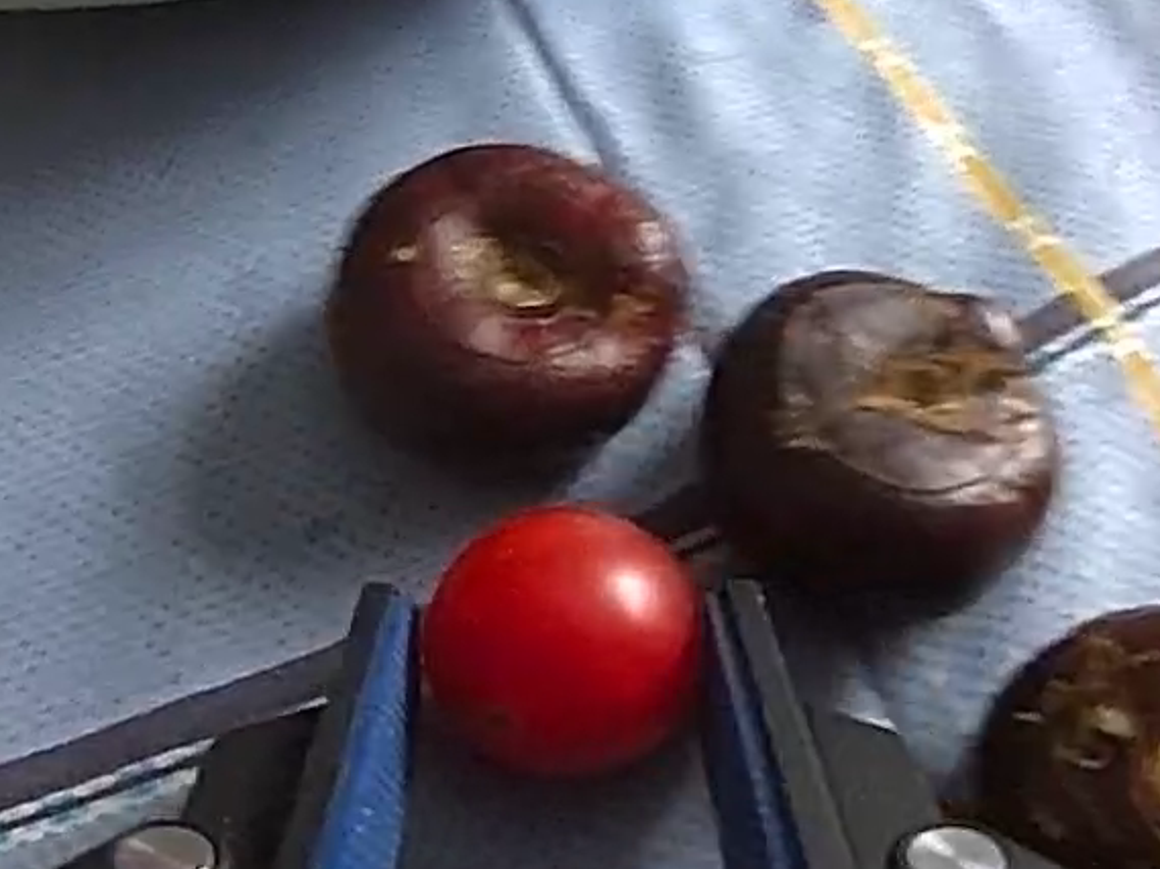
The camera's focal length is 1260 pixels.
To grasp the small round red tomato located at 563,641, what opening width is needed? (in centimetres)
Just about 2.6 centimetres.
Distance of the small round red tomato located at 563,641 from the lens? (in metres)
0.109 metres from the camera.
